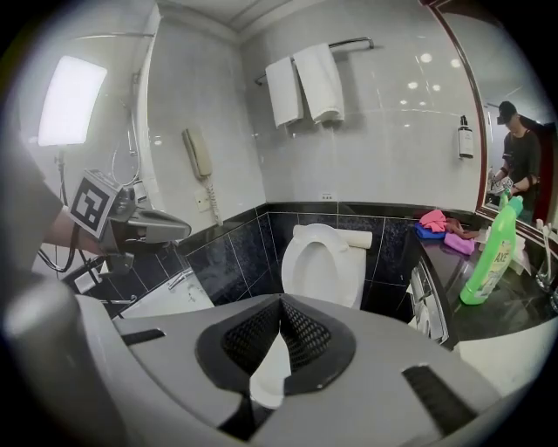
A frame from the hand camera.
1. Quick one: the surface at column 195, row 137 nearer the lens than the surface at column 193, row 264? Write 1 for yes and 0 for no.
1
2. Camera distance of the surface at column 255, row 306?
80 millimetres
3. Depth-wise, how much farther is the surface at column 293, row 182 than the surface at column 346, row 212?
93 millimetres
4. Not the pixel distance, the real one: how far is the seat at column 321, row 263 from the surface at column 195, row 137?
727 millimetres
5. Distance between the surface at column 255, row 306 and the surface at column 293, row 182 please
701 millimetres
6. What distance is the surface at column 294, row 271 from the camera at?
576 millimetres
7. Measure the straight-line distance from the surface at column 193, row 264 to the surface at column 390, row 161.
952 millimetres
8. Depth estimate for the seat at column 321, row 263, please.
545 millimetres
